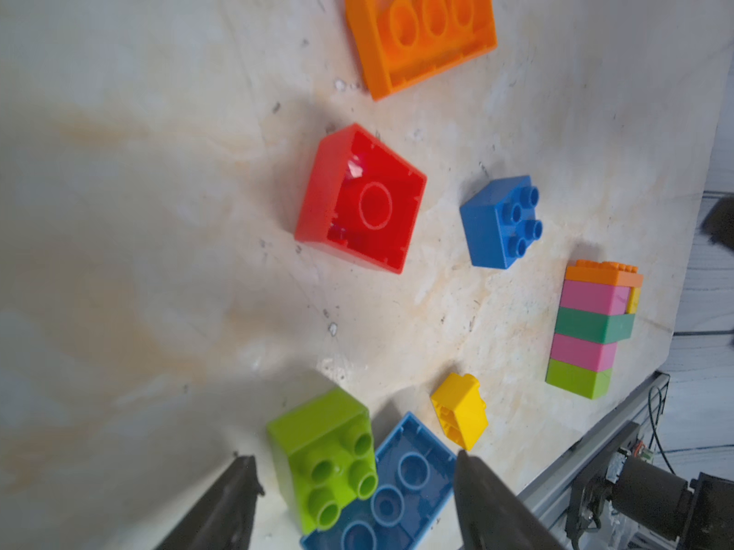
Would taping a card over the right half of the image leave the blue brick at <502, 226> mostly uncovered?
(a) yes
(b) no
b
Suppose a toss meant for the blue brick at <502, 226> hit the lime square plastic brick at <321, 436> instead. Did it go wide to the right or left of the target, as seen by the camera?
(a) right
(b) left
b
A mislabeled point sits on the yellow brick at <459, 405> although it was supposed to mark the lime square plastic brick at <321, 436>. Is the mistake an offset to the right or left?
(a) left
(b) right
b
Suppose the photo is turned upside down. Does the yellow brick at <459, 405> end up nearer the bottom than the blue brick at <502, 226>?
(a) yes
(b) no
b
